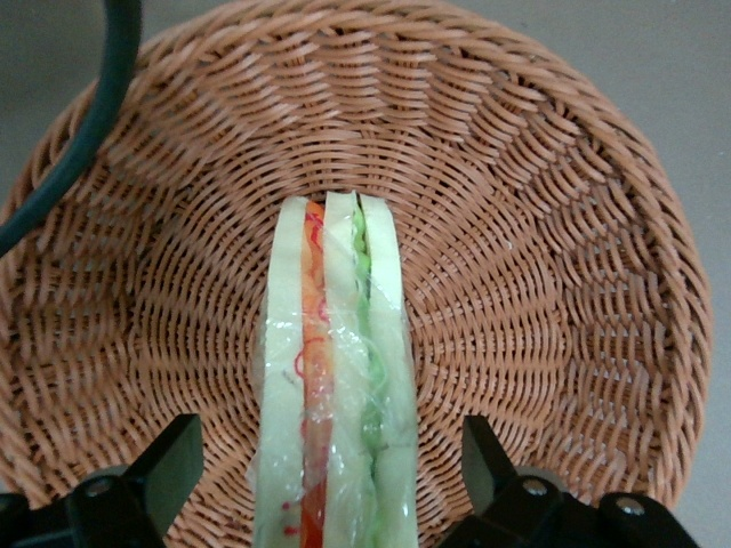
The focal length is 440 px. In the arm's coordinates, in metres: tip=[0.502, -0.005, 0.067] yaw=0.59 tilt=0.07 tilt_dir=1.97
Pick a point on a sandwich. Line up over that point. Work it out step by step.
Sandwich: at (330, 388)
Going straight down, the gripper lands at: (335, 421)
Error right in the picture ≈ 0.000 m
Error up in the picture ≈ 0.022 m
Picture right, in the arm's axes = (cos(yaw), sin(yaw)) = (cos(0.59), sin(0.59)) = (0.831, 0.556)
Picture up, in the arm's axes = (-sin(yaw), cos(yaw)) = (-0.556, 0.831)
Move = error right × picture right + error up × picture up = 0.000 × (0.831, 0.556) + 0.022 × (-0.556, 0.831) = (-0.012, 0.018) m
Goal = tip + move = (0.502, -0.005) + (-0.012, 0.018) = (0.490, 0.013) m
Length of the move = √((-0.012)² + 0.018²) = 0.022 m
Lined up to begin with (within 0.02 m)? 0.022 ≥ 0.02, so no
